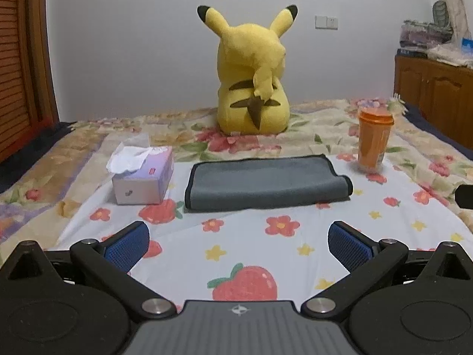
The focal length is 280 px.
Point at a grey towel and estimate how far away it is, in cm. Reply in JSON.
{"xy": [268, 182], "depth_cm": 51.6}
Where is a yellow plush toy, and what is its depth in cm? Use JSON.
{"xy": [253, 76], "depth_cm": 80.6}
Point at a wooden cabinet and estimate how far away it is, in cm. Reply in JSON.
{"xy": [469, 110], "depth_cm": 111.9}
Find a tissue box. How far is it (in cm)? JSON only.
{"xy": [144, 177], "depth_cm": 46.0}
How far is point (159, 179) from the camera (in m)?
0.474
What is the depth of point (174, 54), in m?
1.667
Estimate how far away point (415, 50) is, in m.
1.533
